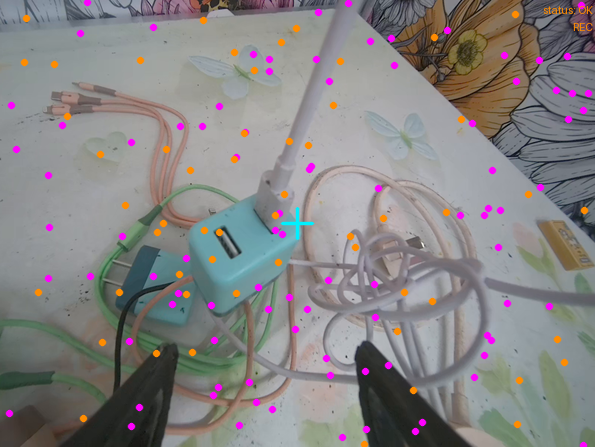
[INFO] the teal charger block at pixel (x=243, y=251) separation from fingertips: 0.04 m
